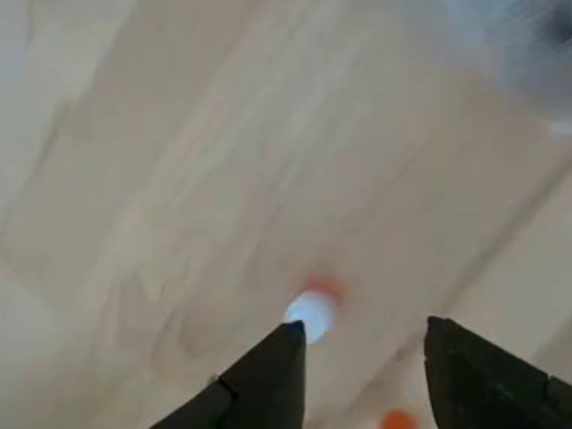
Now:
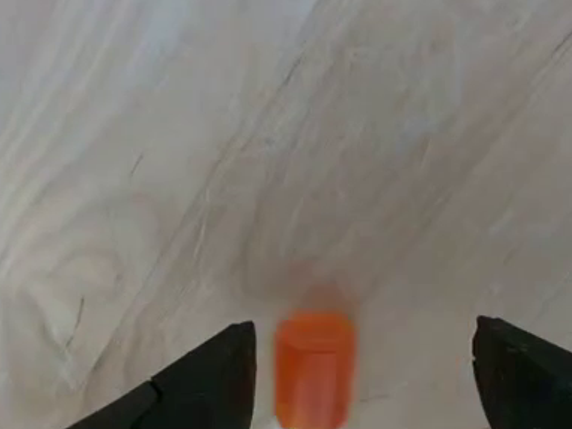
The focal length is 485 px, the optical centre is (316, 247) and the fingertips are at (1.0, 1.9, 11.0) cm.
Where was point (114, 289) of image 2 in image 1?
[182, 277]
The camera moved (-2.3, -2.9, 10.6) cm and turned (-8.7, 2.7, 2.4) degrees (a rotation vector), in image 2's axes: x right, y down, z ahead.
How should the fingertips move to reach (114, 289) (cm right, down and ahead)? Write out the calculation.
Same point in image 1: (182, 277)
Lens distortion: small
With the camera's turn undone = (182, 277) rotated by (8.7, -2.7, -2.4) degrees = (157, 209)
Parallax in y = 209 - 289 = -80 px
Pixels from centre = 209 - 247 = -38 px
Depth = (focal length · move down - pixels from centre · move ahead) / parallax = (485 · (-2.9) - (-38) · 10.6) / (-80) = (-1406.5 - (-402.8)) / (-80) = -1003.7 / (-80) = 12.5 cm
Right of the camera = (x - centre x) · depth / focal length = (114 - 316) · 12.5 / 485 = -5.2 cm
Down from the camera = (y - centre y) · depth / focal length = (289 - 247) · 12.5 / 485 = 1.1 cm
Offset = (right, down, depth) - fingertips = (-5.2, 1.1, 12.5) - (1.0, 1.9, 11.0) = (-6.2, -0.8, 1.5) cm
Between the fingers? no
